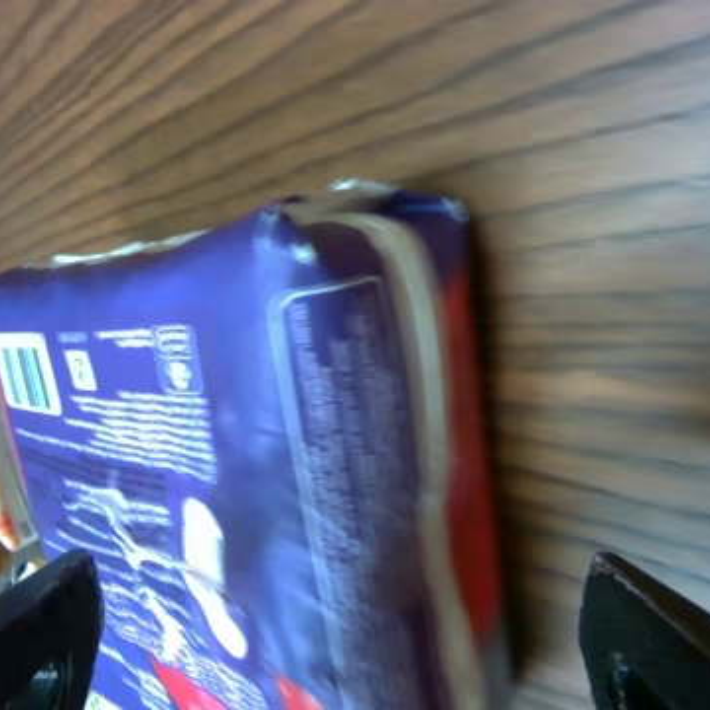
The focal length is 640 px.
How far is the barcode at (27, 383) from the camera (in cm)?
15.0
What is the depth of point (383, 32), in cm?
12.6
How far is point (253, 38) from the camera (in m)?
0.149
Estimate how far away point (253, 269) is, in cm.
9.2
